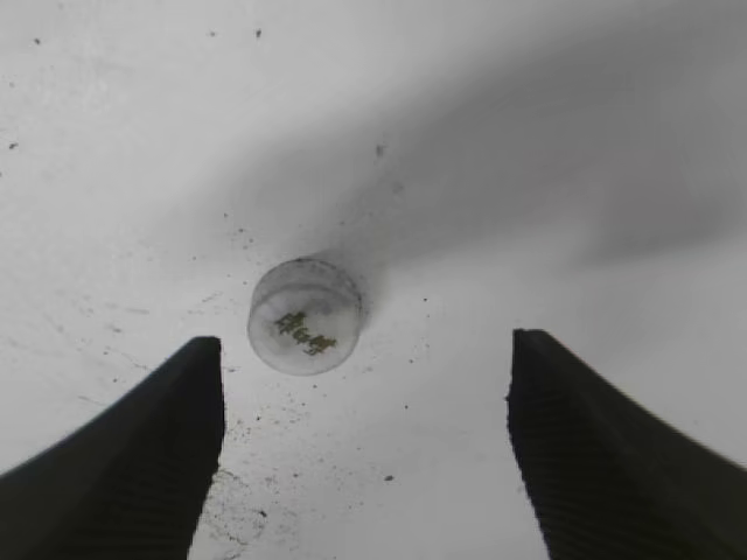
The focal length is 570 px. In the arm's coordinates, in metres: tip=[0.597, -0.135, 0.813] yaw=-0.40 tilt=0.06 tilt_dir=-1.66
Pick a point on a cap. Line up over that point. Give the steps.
Cap: at (305, 316)
Going straight down, the gripper lands at: (366, 301)
Error right in the image ≈ -0.015 m
Error up in the image ≈ 0.000 m
Image right, in the arm's axes = (cos(yaw), sin(yaw)) = (cos(-0.40), sin(-0.40)) = (0.921, -0.389)
Image up, in the arm's axes = (-sin(yaw), cos(yaw)) = (0.389, 0.921)
Move = error right × image right + error up × image up = -0.015 × (0.921, -0.389) + 0.000 × (0.389, 0.921) = (-0.014, 0.006) m
New position = tip + move = (0.597, -0.135) + (-0.014, 0.006) = (0.583, -0.129) m
Length of the move = √((-0.014)² + 0.006²) = 0.015 m
Lined up already (within 0.02 m)? 0.015 < 0.02, so yes
